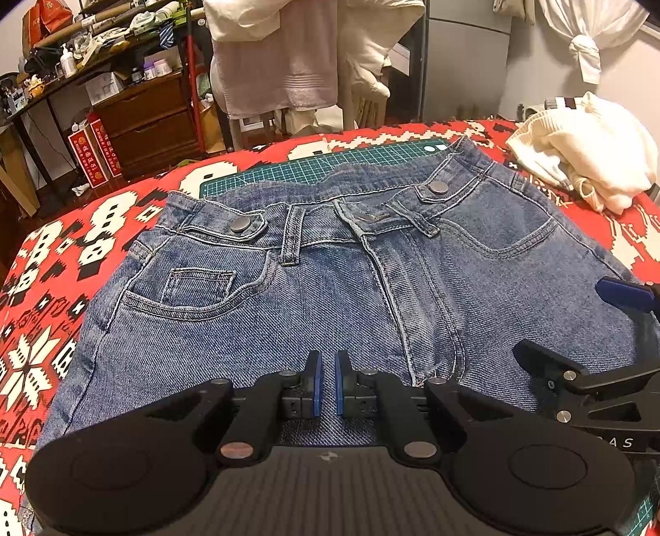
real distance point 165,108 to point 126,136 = 10.7 inches
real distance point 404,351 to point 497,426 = 4.0 inches
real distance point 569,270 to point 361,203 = 7.1 inches
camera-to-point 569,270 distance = 7.6 inches
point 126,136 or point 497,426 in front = point 497,426
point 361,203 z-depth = 9.6 inches
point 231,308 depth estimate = 7.3 inches
